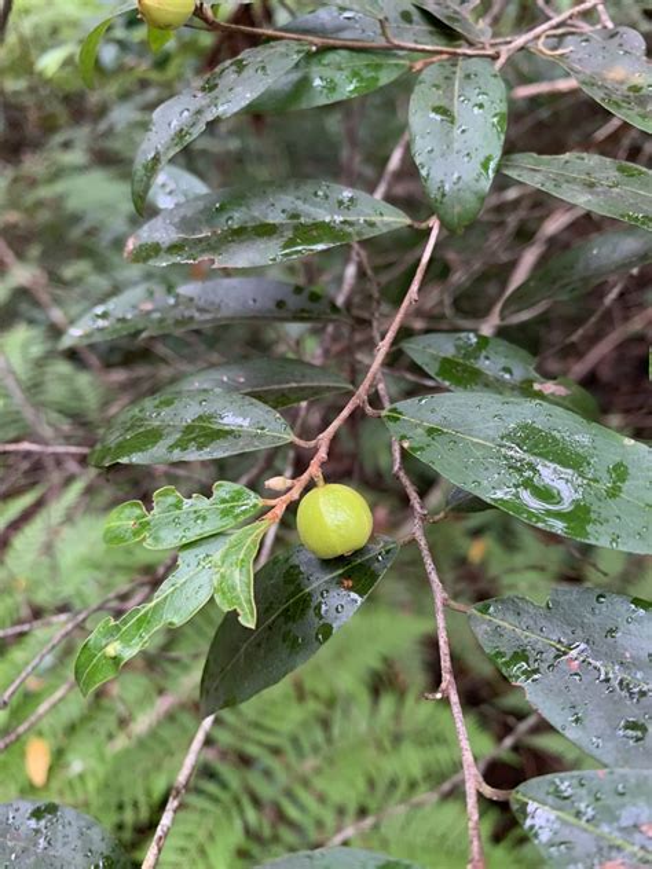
Along the viewing direction, how far away is the round yellow-green fruit at (333,520) in mm? Roughly is fine.
Around 237 millimetres
I want to know how far the leaf at (262,226) is from the camera. Give it in mm. Roughly is fine.
Around 290 millimetres
Looking at this photo, is the thin twig at (436,792) farther from the camera than the point at (439,125)?
Yes
Of the point at (414,8) and the point at (564,433), which sits deeper in the scene?
The point at (414,8)
Tell me the distance between the leaf at (262,226) and the thin twig at (436,792). Give it in mm. Roughly is fine.
Around 359 millimetres
What is the depth value of the point at (520,420) in mm? Roughly is fine.
Around 251 millimetres
Find the distance between the point at (564,433) and the round yellow-green fruit at (333,520). Give it in mm. Roughly is fine.
Around 58 millimetres
